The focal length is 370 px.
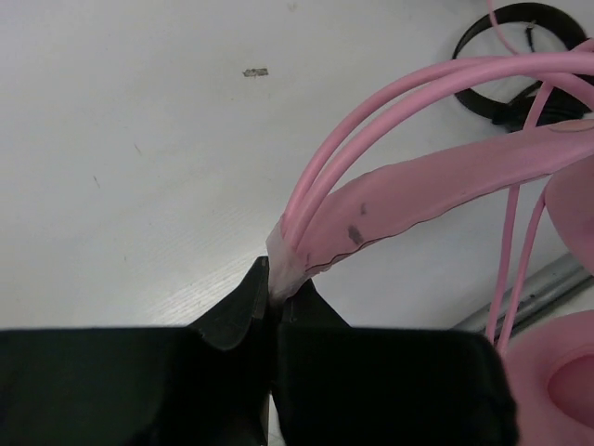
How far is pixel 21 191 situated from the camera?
44.9 cm

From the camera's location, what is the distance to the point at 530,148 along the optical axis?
0.368ft

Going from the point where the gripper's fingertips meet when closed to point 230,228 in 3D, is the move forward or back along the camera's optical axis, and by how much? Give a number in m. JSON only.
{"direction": "forward", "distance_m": 0.288}

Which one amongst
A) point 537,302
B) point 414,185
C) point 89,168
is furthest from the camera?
point 89,168

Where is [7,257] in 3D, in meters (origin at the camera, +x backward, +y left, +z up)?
(-0.441, 0.354, -0.038)

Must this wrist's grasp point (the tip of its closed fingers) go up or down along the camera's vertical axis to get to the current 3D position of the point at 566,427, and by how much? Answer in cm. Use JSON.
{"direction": "down", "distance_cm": 6.9}

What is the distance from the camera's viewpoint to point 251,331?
7.7 cm

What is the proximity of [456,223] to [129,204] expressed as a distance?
394 millimetres

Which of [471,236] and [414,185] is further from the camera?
[471,236]

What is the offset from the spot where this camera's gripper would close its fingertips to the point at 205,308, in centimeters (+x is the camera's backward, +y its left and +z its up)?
(-28.0, 10.2, -7.9)

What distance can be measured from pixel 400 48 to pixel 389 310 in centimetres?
32.2

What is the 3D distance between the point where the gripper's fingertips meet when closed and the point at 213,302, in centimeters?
30.5

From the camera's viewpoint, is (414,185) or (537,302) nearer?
(414,185)

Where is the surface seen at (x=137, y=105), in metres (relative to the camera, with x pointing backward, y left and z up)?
(-0.456, 0.200, 0.152)

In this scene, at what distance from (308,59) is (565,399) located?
1.386 ft

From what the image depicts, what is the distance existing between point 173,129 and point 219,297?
0.215 metres

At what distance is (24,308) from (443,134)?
54.8 cm

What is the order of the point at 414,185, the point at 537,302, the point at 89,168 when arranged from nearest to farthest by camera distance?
the point at 414,185
the point at 537,302
the point at 89,168

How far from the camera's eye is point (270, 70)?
45.5 centimetres

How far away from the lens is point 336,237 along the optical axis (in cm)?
10.9

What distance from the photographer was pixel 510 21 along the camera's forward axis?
1.476ft

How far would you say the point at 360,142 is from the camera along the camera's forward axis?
0.109 meters

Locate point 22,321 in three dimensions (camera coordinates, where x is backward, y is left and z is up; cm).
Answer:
(-43.3, 32.9, -11.3)

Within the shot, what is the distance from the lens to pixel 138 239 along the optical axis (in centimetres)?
43.9

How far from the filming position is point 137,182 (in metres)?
0.446

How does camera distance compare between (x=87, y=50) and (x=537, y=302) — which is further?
(x=87, y=50)

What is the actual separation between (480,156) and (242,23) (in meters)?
0.438
